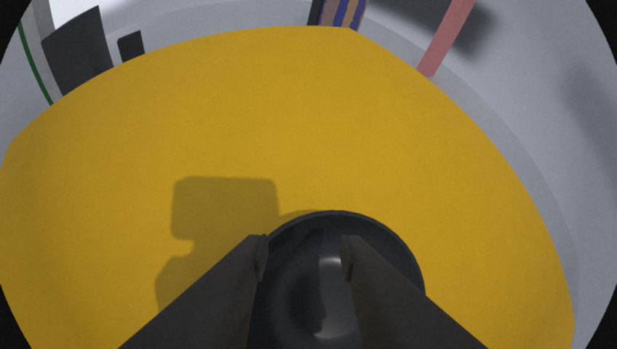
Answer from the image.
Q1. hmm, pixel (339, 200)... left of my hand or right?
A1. right

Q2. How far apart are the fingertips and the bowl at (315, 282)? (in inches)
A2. 1.8

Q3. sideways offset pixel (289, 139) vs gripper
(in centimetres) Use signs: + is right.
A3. -1.3

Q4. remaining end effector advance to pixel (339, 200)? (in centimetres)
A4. 6.7

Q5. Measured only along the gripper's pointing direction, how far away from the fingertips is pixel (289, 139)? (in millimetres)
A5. 105

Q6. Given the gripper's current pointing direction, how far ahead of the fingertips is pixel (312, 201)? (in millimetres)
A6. 63

